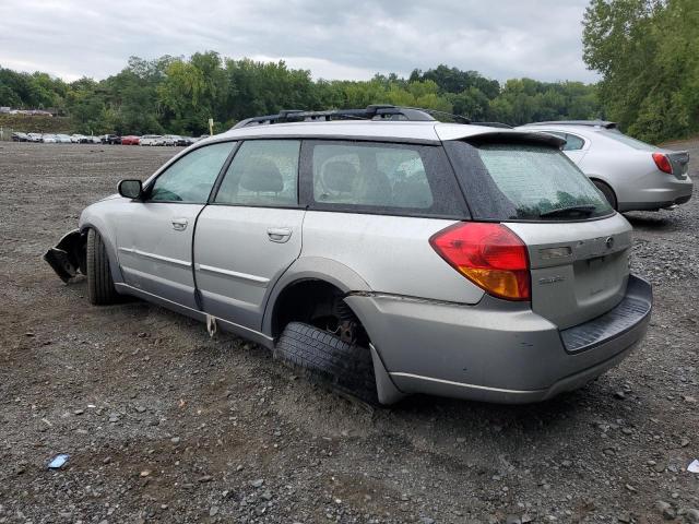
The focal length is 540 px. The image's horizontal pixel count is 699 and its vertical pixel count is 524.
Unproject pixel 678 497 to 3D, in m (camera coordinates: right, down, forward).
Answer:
(1.43, 1.02, 2.35)

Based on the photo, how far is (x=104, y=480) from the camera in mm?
2432

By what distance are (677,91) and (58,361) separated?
153ft

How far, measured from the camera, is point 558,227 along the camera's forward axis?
248cm

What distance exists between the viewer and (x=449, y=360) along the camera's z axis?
7.93 feet

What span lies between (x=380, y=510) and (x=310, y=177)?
5.86 feet

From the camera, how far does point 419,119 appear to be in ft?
10.3

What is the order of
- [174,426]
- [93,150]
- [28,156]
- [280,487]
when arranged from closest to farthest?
[280,487] → [174,426] → [28,156] → [93,150]

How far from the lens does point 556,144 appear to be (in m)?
3.13

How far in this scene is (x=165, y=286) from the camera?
3.97 metres

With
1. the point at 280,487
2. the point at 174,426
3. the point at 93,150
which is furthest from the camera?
the point at 93,150

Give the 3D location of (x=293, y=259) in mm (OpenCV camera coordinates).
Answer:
(-307, -15, 2947)

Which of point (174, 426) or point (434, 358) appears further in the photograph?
point (174, 426)

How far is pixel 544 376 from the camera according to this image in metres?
2.34

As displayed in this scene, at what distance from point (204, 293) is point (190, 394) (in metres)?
0.70

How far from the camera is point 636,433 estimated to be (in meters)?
2.83

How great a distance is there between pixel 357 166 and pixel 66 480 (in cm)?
207

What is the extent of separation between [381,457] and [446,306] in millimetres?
839

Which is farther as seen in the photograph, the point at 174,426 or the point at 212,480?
the point at 174,426

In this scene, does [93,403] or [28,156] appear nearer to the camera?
[93,403]

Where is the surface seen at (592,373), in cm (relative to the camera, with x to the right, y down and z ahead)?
(115, 53, 254)

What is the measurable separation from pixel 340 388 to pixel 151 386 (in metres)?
1.27

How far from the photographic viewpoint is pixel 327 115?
3553mm
